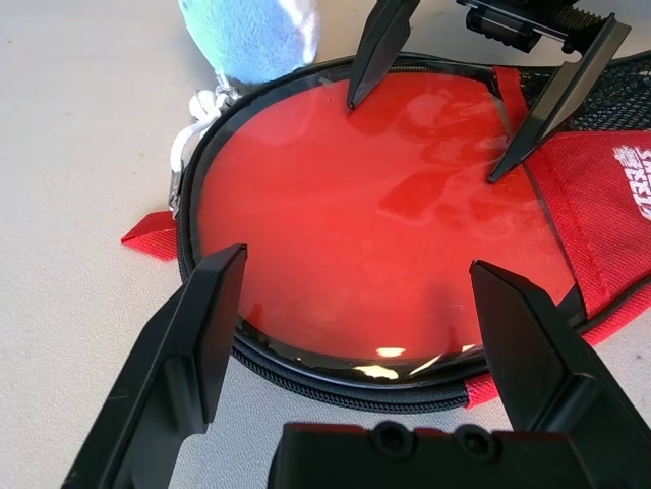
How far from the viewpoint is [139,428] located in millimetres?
65

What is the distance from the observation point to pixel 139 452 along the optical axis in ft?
0.214

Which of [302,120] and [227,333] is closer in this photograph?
[227,333]

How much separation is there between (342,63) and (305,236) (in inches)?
4.29

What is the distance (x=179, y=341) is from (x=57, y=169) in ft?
0.584

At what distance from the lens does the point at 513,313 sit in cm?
9.8

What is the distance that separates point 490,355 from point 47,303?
175 millimetres

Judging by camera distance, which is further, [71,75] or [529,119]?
[71,75]

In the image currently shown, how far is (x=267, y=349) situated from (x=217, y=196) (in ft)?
0.244

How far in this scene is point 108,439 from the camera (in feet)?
0.202

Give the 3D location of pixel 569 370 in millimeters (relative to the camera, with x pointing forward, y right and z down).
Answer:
(77, 47, 24)

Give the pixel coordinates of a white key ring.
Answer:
[177, 155]

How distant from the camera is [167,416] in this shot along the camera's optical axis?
0.253ft

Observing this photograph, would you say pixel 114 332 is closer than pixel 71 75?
Yes

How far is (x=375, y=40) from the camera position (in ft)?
0.631

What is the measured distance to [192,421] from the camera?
0.282 feet

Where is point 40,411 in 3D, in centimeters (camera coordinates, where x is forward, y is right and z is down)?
(14.9, -10.7, 6.1)

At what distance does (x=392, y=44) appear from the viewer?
0.198 metres
